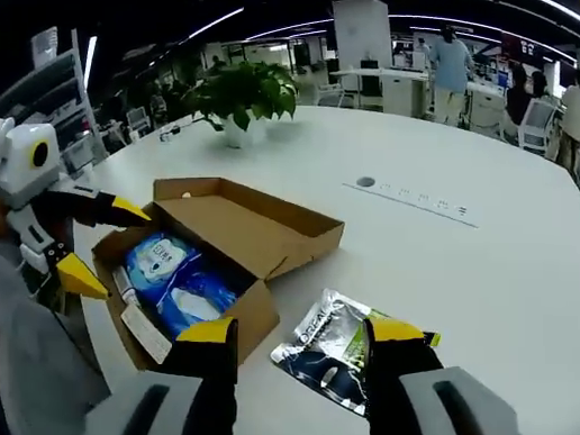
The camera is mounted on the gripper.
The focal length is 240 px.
[request] From the camera, how far is the spot at pixel 349,377? (Unit: inches) No need to be exact. Format: JSON
[reply] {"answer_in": 8}
[request] what depth is the brown lid seen at 259,226 at
(Unit: inches) No need to be exact. Format: JSON
[reply] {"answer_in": 14}
[request] What distance is the potted plant seen at 239,94 from the camera at? (Unit: inches) No need to be exact. Format: JSON
[reply] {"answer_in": 23}
[request] How far is the green-and-black foil pouch seen at 337,344 from me, looking through this camera? (Unit: inches) No need to be exact. Format: JSON
[reply] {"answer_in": 9}
[request] Q: distance between the brown lid seen at 259,226 and the potted plant seen at 239,94? (Unit: inches) No need to be exact. Format: JSON
[reply] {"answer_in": 17}
[request] Identify the one closer to the camera: the spot at pixel 112,92 or the spot at pixel 393,198. Format: JSON
[reply] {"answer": "spot at pixel 393,198"}
[request] The spot at pixel 243,42 vs the spot at pixel 341,186, which is nearer the lens? Format: JSON
[reply] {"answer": "spot at pixel 341,186"}
[request] Depth estimate for the spot at pixel 299,64, please. (Unit: inches) No need to be exact. Format: JSON
[reply] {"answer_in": 205}
